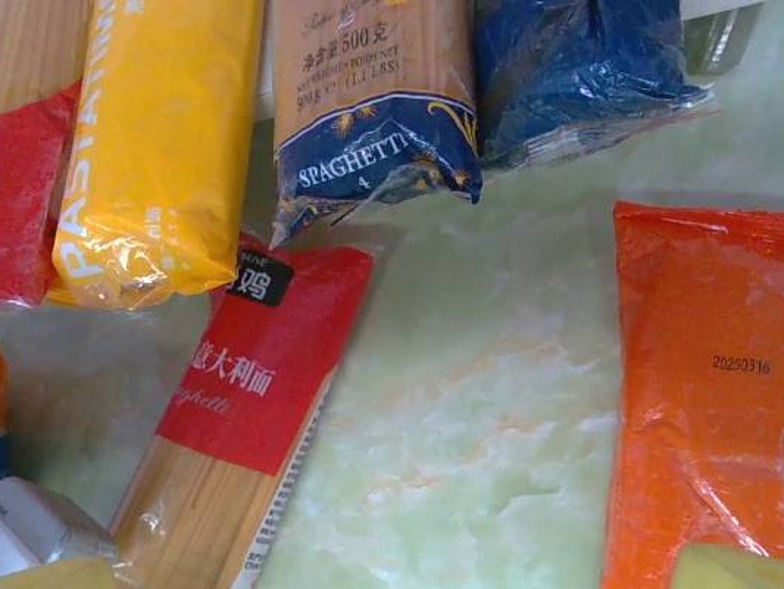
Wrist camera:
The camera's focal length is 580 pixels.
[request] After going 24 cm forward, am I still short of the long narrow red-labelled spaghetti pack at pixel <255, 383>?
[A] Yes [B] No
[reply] B
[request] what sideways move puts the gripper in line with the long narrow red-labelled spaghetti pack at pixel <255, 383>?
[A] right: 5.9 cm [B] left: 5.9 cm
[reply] B
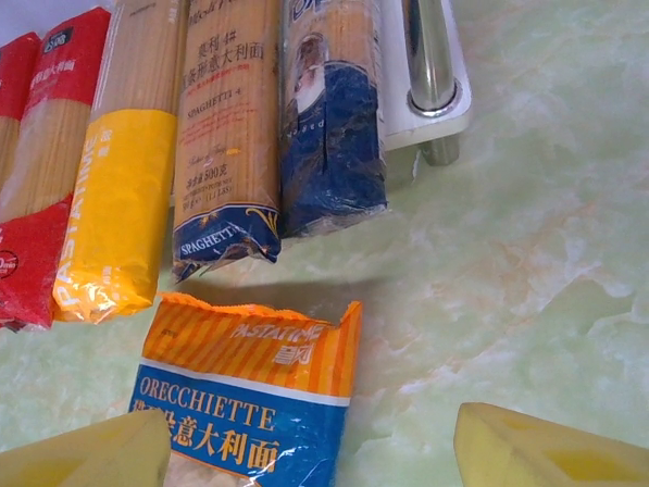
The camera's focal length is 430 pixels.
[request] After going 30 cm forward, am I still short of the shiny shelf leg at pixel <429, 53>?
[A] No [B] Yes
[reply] A
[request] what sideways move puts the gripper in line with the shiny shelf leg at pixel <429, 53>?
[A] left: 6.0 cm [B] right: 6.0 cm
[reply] B
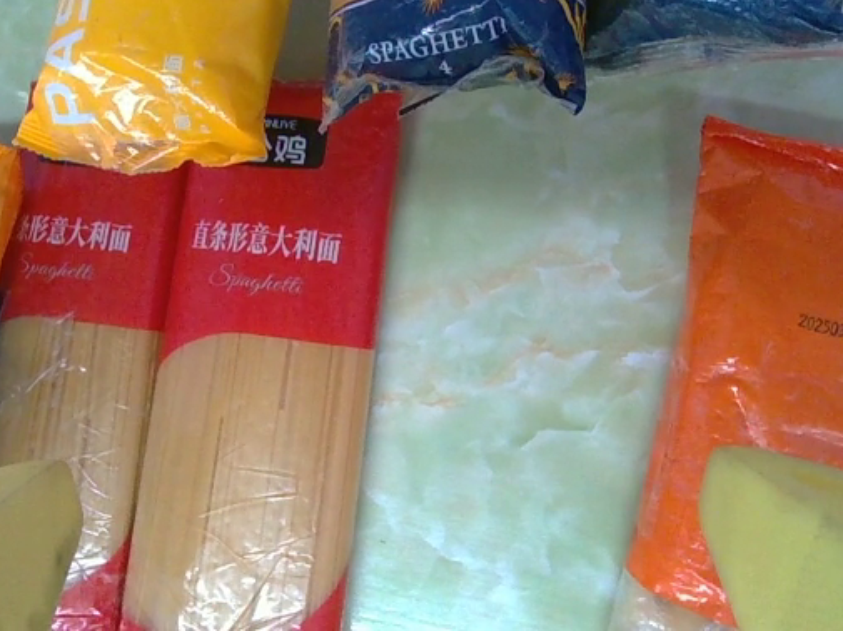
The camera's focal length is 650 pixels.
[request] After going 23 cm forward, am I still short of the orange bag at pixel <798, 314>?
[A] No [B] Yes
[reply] A
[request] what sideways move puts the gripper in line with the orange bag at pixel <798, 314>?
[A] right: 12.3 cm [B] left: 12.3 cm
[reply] A
